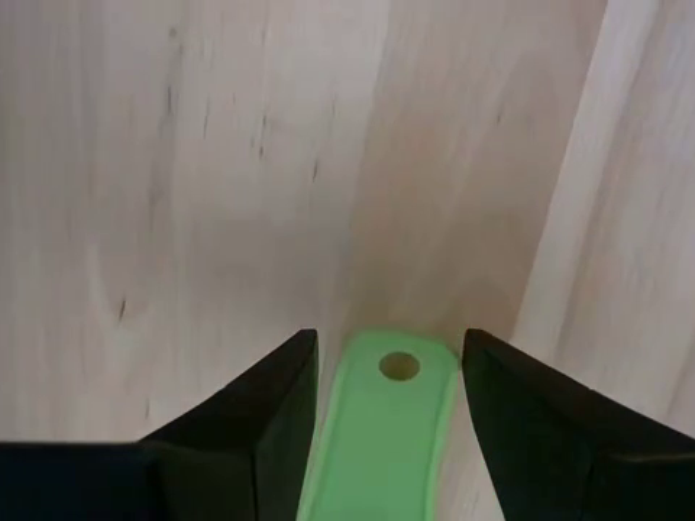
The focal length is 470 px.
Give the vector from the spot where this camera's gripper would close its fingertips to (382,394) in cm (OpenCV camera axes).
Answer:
(-0.1, 1.4, 0.9)

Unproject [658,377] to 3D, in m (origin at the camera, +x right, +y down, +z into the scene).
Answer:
(0.078, 0.029, 0.117)

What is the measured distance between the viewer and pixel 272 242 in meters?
0.12

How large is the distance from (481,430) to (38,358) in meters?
0.12

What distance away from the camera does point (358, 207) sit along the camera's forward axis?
11.4cm

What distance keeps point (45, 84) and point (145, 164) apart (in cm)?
3.0

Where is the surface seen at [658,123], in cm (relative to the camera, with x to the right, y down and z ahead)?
(7.0, -3.1, 10.5)

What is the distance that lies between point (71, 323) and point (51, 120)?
5.3 centimetres

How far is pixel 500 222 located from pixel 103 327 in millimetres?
107

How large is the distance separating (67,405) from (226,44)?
107 mm

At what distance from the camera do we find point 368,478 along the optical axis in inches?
4.75

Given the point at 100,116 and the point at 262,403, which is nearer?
the point at 262,403

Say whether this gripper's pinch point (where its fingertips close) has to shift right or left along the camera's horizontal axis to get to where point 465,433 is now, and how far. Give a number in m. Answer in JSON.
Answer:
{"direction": "right", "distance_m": 0.022}

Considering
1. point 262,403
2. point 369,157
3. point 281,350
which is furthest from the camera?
point 369,157

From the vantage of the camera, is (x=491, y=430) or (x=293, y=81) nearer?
(x=491, y=430)

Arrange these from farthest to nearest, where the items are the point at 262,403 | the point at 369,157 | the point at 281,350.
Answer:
the point at 369,157 > the point at 281,350 > the point at 262,403

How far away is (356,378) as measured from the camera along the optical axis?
11.8 centimetres

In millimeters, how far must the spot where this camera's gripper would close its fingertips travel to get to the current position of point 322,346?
21

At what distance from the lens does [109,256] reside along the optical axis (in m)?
0.12

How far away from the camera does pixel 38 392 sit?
13.1 cm

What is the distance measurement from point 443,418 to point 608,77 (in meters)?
0.09

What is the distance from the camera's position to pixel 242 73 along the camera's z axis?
109 millimetres

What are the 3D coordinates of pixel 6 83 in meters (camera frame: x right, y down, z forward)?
(-0.083, -0.043, 0.113)

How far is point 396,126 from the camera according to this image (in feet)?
0.36

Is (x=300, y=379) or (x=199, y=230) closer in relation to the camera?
(x=300, y=379)

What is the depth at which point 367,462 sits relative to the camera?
12.0 cm

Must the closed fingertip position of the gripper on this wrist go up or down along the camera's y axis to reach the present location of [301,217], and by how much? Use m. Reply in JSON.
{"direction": "up", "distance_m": 0.031}
